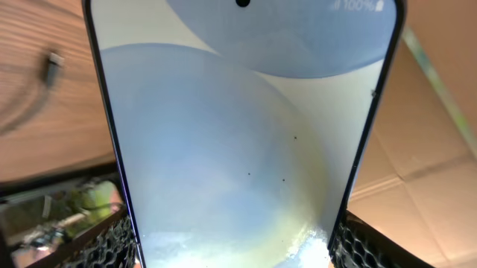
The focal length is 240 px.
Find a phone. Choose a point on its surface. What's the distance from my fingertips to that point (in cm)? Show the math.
Where the fingertips would meet: at (237, 219), depth ~ 9.5 cm
Phone: at (238, 149), depth ~ 7.2 cm
Ahead = object depth - fingertip depth = 7.2 - 9.5 = -2.3 cm
Right of the fingertips ~ 0.1 cm
Down from the fingertips ~ -2.9 cm
Total distance = sqrt(ahead**2 + right**2 + down**2) = sqrt((-2.3)**2 + 0.1**2 + (-2.9)**2) = 3.7 cm
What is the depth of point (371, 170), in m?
0.885
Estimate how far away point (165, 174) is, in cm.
7.6
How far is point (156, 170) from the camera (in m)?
0.076
